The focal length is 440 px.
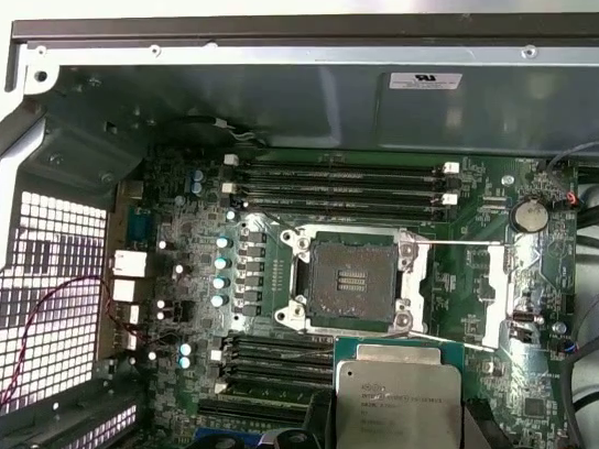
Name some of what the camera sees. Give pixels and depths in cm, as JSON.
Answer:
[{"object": "cpu", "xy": [396, 413], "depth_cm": 14.3}]

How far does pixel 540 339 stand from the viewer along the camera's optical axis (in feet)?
0.863

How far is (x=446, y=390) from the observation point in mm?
143

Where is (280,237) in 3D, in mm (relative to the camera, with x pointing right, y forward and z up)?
(-13, 294, -9)

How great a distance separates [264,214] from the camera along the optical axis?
0.973ft

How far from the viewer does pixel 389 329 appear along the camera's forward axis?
0.276m

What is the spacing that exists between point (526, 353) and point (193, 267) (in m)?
0.222

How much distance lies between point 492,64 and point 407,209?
5.56 inches

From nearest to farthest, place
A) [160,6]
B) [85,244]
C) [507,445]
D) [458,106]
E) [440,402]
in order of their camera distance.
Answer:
[507,445] → [440,402] → [160,6] → [458,106] → [85,244]

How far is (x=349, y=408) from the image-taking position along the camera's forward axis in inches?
5.75

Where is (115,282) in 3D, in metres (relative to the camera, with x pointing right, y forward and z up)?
(-0.120, 0.282, -0.038)

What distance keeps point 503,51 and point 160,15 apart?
0.125 metres

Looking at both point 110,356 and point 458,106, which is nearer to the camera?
point 458,106

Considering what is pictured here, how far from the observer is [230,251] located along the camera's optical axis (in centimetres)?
29.9

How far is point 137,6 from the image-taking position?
0.556ft

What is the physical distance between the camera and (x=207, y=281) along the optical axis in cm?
30.0

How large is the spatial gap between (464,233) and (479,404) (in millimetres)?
153

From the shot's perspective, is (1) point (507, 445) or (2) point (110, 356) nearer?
(1) point (507, 445)
